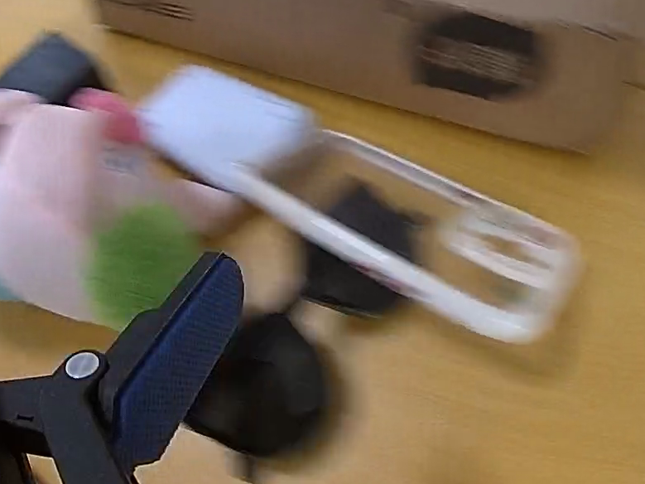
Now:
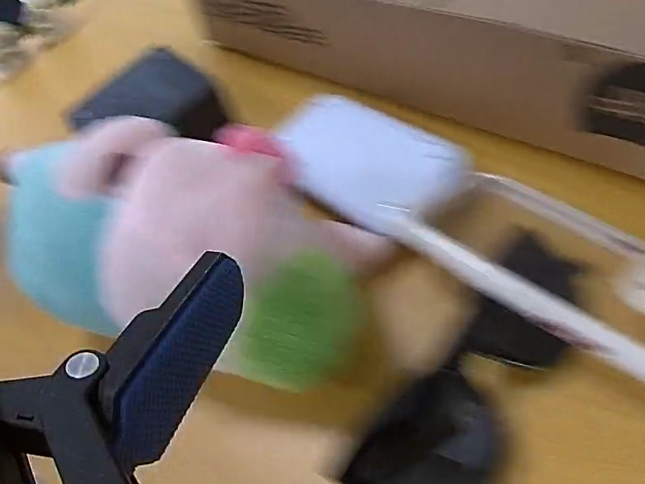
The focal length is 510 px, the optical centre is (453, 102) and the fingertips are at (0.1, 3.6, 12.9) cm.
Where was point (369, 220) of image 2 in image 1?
[216, 178]
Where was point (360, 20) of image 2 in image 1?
out of view
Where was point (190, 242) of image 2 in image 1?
[50, 196]
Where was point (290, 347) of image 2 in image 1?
[134, 291]
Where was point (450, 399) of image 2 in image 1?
[284, 344]
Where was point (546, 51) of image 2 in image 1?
[373, 7]
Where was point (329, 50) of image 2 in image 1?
[197, 24]
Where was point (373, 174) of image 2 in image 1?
[220, 133]
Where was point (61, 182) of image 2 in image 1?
out of view
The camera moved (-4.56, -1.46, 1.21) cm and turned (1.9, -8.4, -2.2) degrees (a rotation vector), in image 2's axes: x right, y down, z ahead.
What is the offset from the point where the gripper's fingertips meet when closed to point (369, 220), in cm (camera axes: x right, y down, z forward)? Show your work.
Match in image 1: (216, 178)
Lens distortion: too large to triangulate
Depth ≈ 24.7 cm
Right of the camera ≈ -4.2 cm
Down from the camera ≈ 5.9 cm
Offset = (right, down, depth) − fingertips = (-4.2, 5.9, 24.7) − (0.1, 3.6, 12.9) = (-4.3, 2.3, 11.8) cm
Between the fingers? no
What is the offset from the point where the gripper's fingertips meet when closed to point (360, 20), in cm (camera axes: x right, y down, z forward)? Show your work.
Match in image 1: out of view, so can't triangulate
Depth ≈ 30.1 cm
Right of the camera ≈ -5.6 cm
Down from the camera ≈ -5.0 cm
Offset = (right, down, depth) − fingertips = (-5.6, -5.0, 30.1) − (0.1, 3.6, 12.9) = (-5.7, -8.6, 17.2) cm
Between the fingers? no
